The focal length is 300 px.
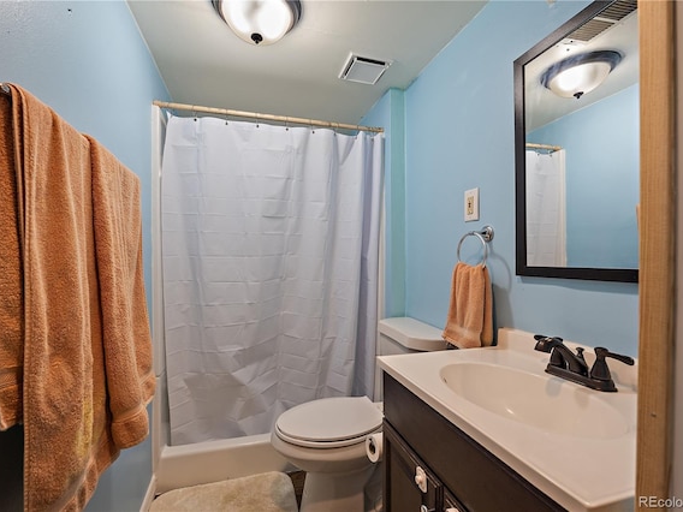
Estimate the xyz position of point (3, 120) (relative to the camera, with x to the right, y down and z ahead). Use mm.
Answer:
(-538, -215, 451)

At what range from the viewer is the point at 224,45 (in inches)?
53.0

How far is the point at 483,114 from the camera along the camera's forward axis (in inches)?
46.9

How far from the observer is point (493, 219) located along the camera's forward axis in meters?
1.15

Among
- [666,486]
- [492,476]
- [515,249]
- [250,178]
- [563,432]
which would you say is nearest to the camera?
[666,486]

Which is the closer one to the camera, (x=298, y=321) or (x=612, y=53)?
(x=612, y=53)

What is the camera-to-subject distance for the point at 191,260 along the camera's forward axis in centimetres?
154

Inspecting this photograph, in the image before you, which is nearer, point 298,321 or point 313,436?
point 313,436

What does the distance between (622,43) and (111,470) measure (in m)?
1.96

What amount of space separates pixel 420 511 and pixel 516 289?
0.73 metres

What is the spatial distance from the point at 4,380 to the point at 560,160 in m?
1.36

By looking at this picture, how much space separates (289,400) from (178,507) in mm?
674

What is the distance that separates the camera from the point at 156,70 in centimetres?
150

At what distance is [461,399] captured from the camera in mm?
677

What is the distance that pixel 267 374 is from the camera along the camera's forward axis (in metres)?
1.69

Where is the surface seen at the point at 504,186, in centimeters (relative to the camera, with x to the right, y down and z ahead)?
(59, -25, 110)

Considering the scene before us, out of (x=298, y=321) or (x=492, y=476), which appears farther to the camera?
(x=298, y=321)

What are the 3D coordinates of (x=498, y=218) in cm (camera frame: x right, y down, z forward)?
(58, -14, 113)

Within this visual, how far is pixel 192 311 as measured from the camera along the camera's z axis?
60.7 inches

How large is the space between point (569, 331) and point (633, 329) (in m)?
0.17

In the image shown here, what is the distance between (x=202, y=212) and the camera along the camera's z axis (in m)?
1.55

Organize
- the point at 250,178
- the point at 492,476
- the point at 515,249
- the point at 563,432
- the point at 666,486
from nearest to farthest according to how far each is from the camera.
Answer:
the point at 666,486, the point at 492,476, the point at 563,432, the point at 515,249, the point at 250,178

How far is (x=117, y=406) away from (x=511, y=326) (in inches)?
46.5
